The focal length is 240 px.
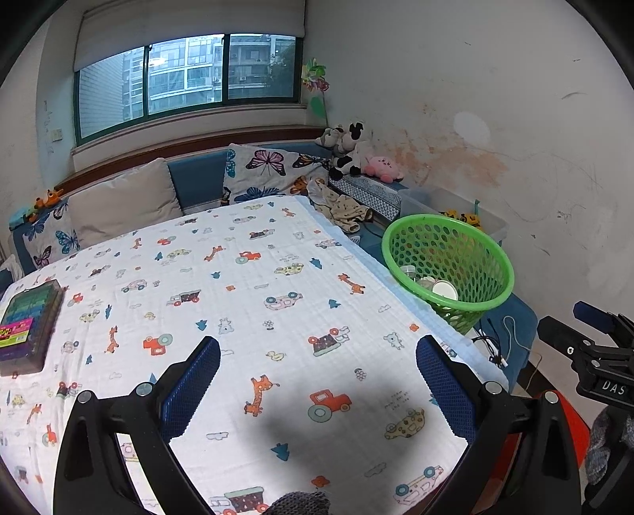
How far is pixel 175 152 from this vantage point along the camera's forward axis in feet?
3.941

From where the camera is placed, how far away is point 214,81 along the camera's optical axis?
4.751 ft

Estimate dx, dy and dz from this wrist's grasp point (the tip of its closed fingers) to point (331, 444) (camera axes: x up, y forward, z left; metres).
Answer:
(-0.127, 0.054, -0.014)

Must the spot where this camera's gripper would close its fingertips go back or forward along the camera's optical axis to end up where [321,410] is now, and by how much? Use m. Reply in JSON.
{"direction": "forward", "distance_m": 0.084}

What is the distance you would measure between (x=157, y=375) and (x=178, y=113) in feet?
6.689

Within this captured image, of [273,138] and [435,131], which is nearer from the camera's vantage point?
[435,131]

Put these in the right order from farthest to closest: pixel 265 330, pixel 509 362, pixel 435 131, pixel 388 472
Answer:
pixel 435 131 → pixel 509 362 → pixel 265 330 → pixel 388 472

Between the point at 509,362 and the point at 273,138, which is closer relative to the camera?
the point at 509,362

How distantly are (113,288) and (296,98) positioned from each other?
2.239 meters

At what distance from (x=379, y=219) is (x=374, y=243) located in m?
0.190

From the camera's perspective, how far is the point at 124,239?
46.6 centimetres

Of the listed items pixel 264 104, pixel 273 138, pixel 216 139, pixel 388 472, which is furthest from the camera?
pixel 264 104

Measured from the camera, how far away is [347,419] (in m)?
0.206

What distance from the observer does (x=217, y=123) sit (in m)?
1.559

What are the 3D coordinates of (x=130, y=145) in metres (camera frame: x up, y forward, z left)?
(0.943, 1.267, 1.413)

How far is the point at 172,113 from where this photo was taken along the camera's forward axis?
4.644 ft

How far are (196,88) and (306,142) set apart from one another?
45.33 inches

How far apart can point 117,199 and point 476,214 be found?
5.259 feet

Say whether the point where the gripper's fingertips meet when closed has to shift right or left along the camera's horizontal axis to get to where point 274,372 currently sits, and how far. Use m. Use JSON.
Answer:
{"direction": "left", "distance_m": 0.045}

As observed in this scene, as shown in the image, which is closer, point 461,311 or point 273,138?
point 461,311

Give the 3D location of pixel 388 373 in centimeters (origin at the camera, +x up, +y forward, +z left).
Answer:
(-11.7, 24.9, -8.2)

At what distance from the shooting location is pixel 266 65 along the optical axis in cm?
155.6

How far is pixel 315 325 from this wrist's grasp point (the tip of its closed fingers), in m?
0.179

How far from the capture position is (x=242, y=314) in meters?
0.313

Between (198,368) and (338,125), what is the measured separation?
1834mm

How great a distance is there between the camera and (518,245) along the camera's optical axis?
2.479 feet

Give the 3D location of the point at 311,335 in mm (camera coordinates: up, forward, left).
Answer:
(-81, 292, 6)
